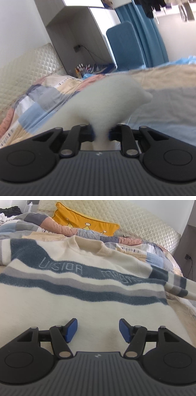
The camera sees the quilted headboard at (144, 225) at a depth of 1.058 meters.
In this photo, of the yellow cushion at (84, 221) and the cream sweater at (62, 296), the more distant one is the yellow cushion.
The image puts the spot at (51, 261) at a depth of 0.326 meters.
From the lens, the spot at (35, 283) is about 0.205 meters away.
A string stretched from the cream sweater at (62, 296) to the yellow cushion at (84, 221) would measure 0.962 meters.
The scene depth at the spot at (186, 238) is 1.169 meters.
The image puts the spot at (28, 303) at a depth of 0.164 meters.
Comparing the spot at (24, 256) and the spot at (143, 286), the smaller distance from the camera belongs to the spot at (24, 256).
